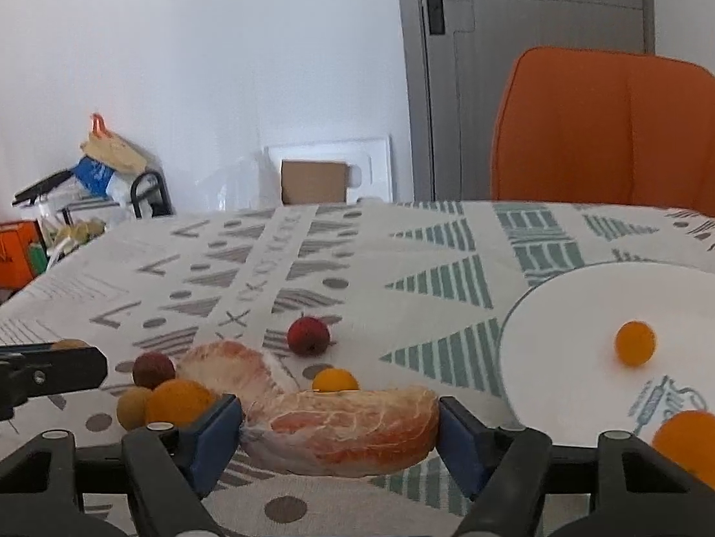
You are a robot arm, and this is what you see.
Operator: What width must the gripper clear to close on the red fruit at pixel 309,336 in m?
Robot: 0.025
Operator: How far does the orange at pixel 636,339 lie from the point of view of this shot in m?
Robot: 0.225
Operator: How far from the camera would you say the red fruit at pixel 309,336 is in m?
Robot: 0.277
